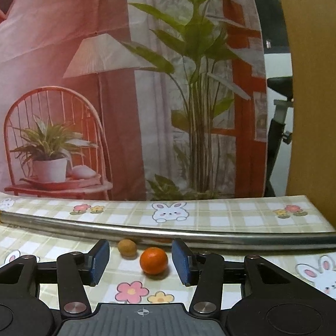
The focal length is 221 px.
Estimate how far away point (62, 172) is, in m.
0.796
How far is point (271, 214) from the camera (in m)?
0.414
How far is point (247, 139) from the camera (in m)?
0.646
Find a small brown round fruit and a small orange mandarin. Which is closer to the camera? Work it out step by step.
Small brown round fruit: pixel (126, 248), depth ≈ 34.8 cm
Small orange mandarin: pixel (154, 260), depth ≈ 30.0 cm
Depths: 30.0 < 34.8
Closer to the camera: small orange mandarin
